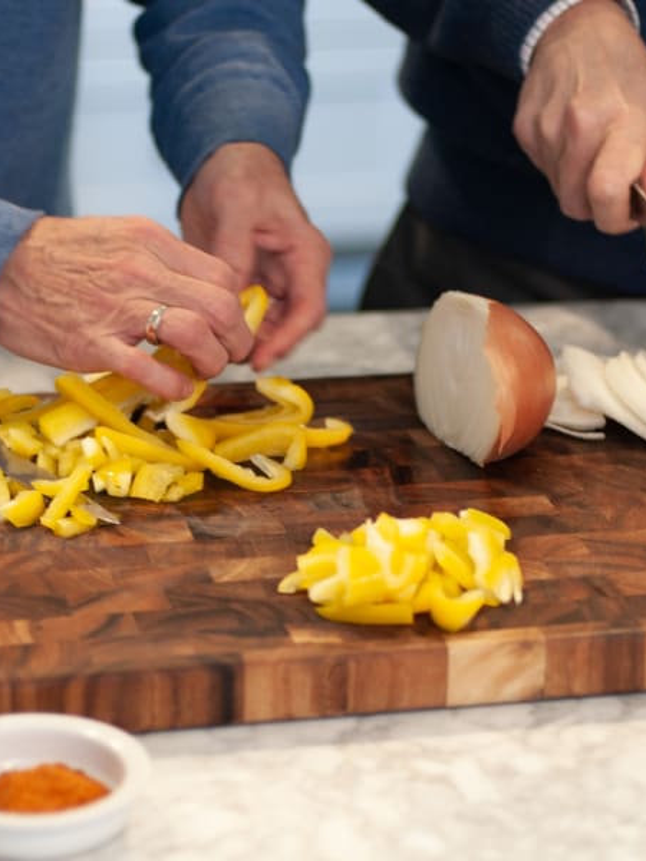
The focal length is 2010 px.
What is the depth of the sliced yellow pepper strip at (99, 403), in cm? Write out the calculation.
Edge pixels: (41, 426), (137, 427)
Actual size: about 6.4 cm
Size in the image = sqrt((137 - 41)^2 + (427 - 426)^2) = 96 px
Distance from the camera = focal length * actual size / size in the image = 2010 * 6.4 / 96 = 134.0 cm
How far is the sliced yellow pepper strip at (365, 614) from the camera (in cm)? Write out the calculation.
Edge pixels: (318, 614), (415, 614)
Actual size: about 5.2 cm
Size in the image = 415 - 318 = 97 px
Distance from the camera = focal length * actual size / size in the image = 2010 * 5.2 / 97 = 107.8 cm
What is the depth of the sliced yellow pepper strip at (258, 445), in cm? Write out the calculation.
Edge pixels: (215, 445), (299, 441)
Actual size: about 5.5 cm
Size in the image = sqrt((299 - 215)^2 + (445 - 441)^2) = 84 px
Distance from the camera = focal length * actual size / size in the image = 2010 * 5.5 / 84 = 131.6 cm
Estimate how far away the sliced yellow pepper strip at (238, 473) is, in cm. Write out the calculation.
Edge pixels: (176, 447), (293, 473)
Actual size: about 7.6 cm
Size in the image = sqrt((293 - 176)^2 + (473 - 447)^2) = 120 px
Distance from the camera = focal length * actual size / size in the image = 2010 * 7.6 / 120 = 127.3 cm
